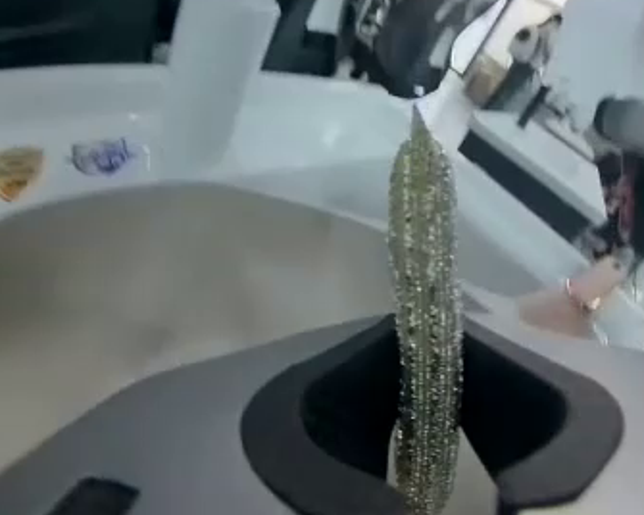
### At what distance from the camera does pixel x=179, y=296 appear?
Roughly 0.205 metres

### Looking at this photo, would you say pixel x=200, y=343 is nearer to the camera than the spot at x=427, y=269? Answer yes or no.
No

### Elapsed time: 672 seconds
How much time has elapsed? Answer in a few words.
672 seconds

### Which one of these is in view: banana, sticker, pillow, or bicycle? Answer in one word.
Sticker

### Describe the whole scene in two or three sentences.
A long, greenish, glittery object stands upright in front of a dark, notched part of the gripper. Behind it is a glossy white surface that looks like a basin, with an orange-brown sticker and a blue sticker or mark on its rim. The background is blurry and cluttered, and part of a person's arm or hand with a band around it shows on the right.

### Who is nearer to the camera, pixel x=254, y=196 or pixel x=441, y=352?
Pixel x=441, y=352

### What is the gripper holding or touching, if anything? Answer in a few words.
A long, sparkly greenish object

